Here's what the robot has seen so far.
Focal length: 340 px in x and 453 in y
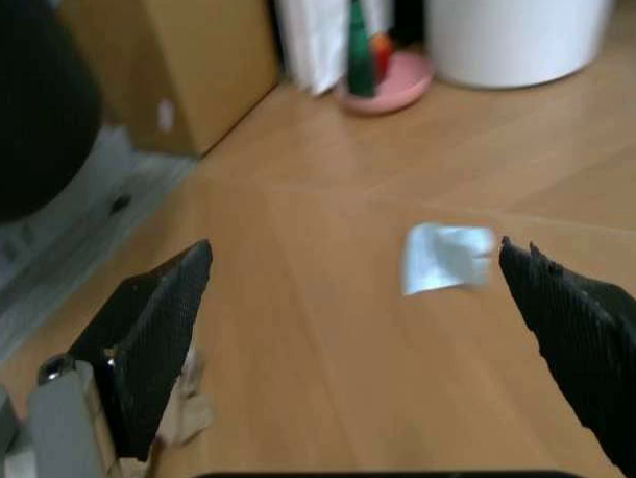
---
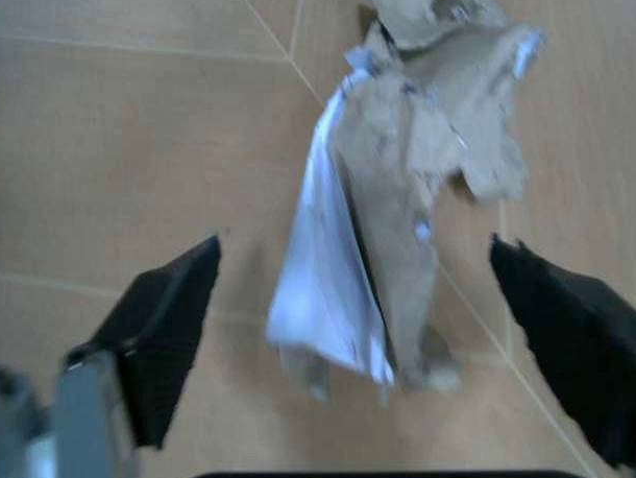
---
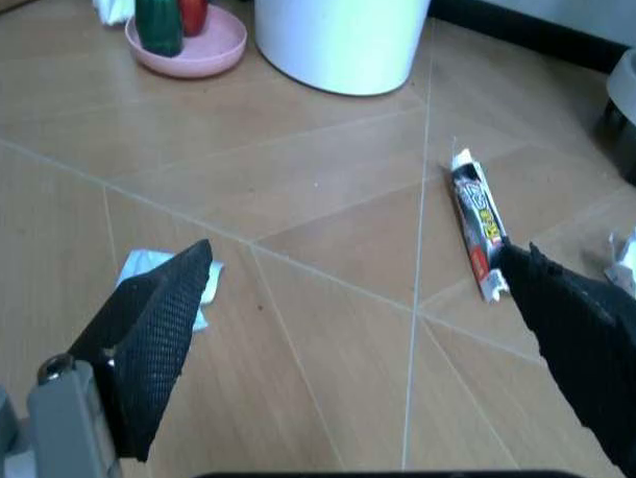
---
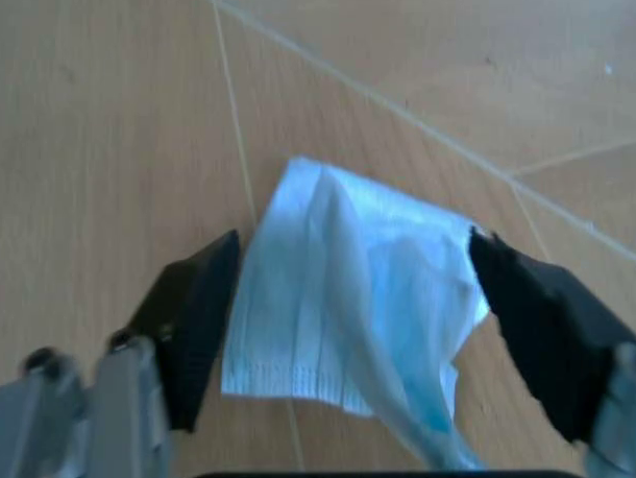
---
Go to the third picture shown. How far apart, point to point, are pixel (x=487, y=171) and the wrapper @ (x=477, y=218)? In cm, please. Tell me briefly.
Roughly 15.5 centimeters in a straight line.
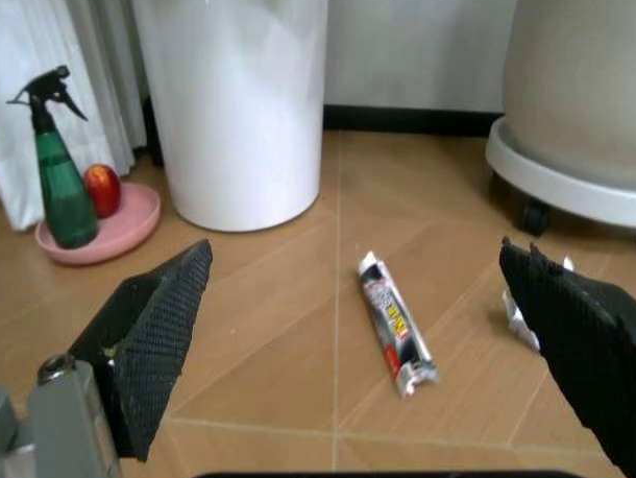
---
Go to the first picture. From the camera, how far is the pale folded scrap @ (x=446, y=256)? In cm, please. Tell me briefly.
About 40.9 centimeters from the camera.
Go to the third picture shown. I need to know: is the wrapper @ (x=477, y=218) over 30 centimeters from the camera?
Yes
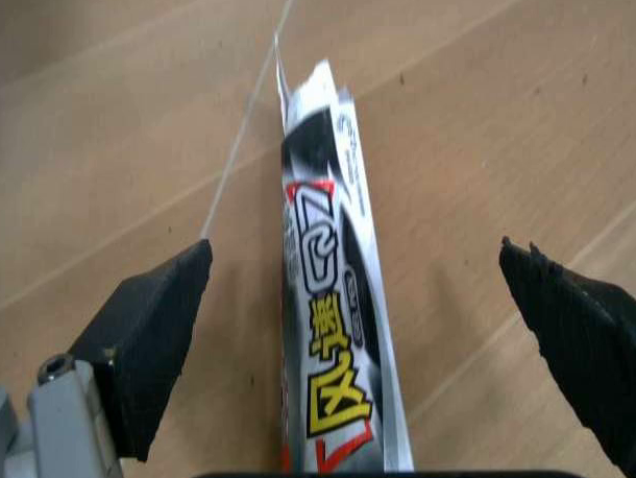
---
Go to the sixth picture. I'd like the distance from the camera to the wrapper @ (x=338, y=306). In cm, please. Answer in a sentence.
Its depth is about 13.2 centimeters.
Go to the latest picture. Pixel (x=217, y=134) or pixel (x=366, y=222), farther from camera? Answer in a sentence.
My answer is pixel (x=217, y=134).
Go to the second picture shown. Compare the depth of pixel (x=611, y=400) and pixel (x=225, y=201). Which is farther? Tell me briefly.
Pixel (x=225, y=201), I'd say.
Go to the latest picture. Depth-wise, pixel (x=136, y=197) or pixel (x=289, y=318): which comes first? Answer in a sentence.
That's pixel (x=289, y=318).
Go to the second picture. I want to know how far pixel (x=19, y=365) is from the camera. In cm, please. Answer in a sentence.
Pixel (x=19, y=365) sits about 19.7 centimeters away.
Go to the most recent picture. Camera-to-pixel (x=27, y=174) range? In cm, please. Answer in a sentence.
I'd say 20.7 centimeters.
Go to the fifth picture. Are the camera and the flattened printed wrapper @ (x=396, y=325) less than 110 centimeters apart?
Yes
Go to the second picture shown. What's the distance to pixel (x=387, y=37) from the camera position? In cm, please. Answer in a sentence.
It's roughly 22.0 centimeters from the lens.
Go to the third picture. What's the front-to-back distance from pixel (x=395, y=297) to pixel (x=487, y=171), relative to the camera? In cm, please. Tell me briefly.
Just about 17.5 centimeters.
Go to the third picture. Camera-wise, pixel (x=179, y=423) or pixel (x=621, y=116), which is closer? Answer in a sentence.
The nearer one is pixel (x=179, y=423).
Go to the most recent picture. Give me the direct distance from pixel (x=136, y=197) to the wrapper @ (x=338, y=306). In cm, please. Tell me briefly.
Roughly 13.7 centimeters.
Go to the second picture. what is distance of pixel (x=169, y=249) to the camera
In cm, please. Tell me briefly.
Estimated at 21.0 centimeters.
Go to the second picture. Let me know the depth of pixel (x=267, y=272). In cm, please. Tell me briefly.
Somewhere near 20.0 centimeters.
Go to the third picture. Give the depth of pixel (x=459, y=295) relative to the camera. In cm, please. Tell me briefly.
About 40.7 centimeters from the camera.
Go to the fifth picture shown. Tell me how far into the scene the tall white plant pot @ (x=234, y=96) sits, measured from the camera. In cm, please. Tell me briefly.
Roughly 56.3 centimeters from the viewpoint.
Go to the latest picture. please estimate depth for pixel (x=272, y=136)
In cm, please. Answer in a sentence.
The camera is 21.1 centimeters from pixel (x=272, y=136).
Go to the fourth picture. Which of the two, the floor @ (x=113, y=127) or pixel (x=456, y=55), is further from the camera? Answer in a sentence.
Pixel (x=456, y=55) is the more distant one.
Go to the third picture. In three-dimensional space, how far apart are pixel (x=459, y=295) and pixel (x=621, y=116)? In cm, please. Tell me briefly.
Around 66.4 centimeters, point to point.
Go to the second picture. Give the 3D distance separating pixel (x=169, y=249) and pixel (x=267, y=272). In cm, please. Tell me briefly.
6.5 centimeters or so.
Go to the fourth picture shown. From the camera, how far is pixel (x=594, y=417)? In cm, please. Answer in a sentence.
It's 7.7 centimeters away.
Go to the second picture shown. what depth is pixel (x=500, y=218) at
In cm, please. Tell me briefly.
19.7 centimeters.
